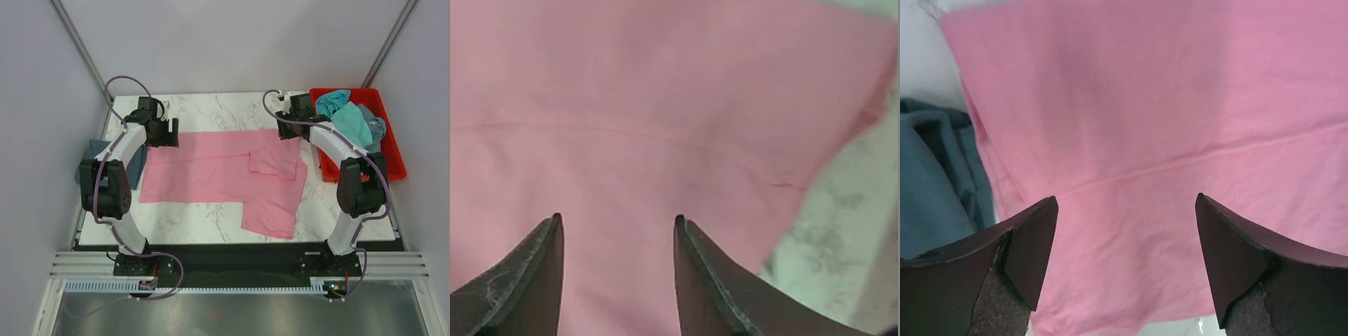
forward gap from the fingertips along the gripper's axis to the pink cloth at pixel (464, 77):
4.3 inches
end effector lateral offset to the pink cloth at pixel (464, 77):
2.8 inches to the left
